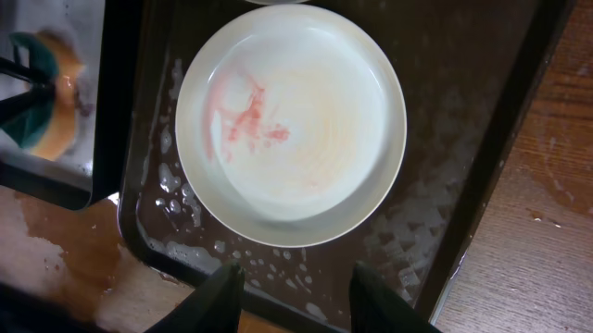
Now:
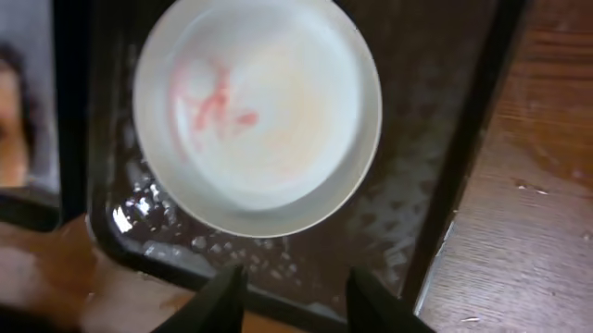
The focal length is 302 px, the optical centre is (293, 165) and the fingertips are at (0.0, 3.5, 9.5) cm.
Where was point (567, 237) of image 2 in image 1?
[581, 271]
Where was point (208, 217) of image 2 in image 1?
[232, 224]
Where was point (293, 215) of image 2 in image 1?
[313, 228]
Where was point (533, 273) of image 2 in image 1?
[546, 305]
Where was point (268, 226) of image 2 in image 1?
[288, 236]
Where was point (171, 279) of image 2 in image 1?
[187, 280]
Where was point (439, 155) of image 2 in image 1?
[459, 182]
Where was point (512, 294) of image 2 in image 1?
[525, 325]
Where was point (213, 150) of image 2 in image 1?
[242, 160]
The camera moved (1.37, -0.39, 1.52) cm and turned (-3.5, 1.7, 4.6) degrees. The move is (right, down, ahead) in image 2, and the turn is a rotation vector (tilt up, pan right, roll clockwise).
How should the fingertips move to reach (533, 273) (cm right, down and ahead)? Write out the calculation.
In image 1: (546, 305)
Lens distortion: small
Corrected for the turn = (546, 305) rotated by (3.5, -1.7, -4.6) degrees = (535, 261)
Parallax in y = 261 - 273 = -12 px
Pixels from centre = 261 - 165 = 96 px
Depth = (focal length * move down - pixels from centre * move ahead) / parallax = (302 * (-0.39) - 96 * 1.52) / (-12) = (-117.78 - 145.92) / (-12) = -263.7 / (-12) = 22.0 cm
Right of the camera: about 17.7 cm
Down from the camera: about 8.0 cm
Offset = (right, down, depth) - fingertips = (17.7, 8.0, 22.0) - (0.0, 3.5, 9.5) = (17.7, 4.5, 12.5) cm
Between the fingers? no
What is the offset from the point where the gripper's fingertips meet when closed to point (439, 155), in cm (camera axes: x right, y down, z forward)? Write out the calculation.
In image 1: (459, 182)
Lens distortion: small
Corrected for the turn = (459, 182) rotated by (3.5, -1.7, -4.6) degrees = (448, 151)
Parallax in x = 448 - 439 = 9 px, too small to triangulate
Estimated depth: about 21.3 cm
Right of the camera = (x - centre x) * depth / focal length = (439 - 293) * 21.3 / 302 = 10.3 cm
Down from the camera = (y - centre y) * depth / focal length = (155 - 165) * 21.3 / 302 = -0.7 cm
Offset = (right, down, depth) - fingertips = (10.3, -0.7, 21.3) - (0.0, 3.5, 9.5) = (10.3, -4.2, 11.8) cm
Between the fingers? no
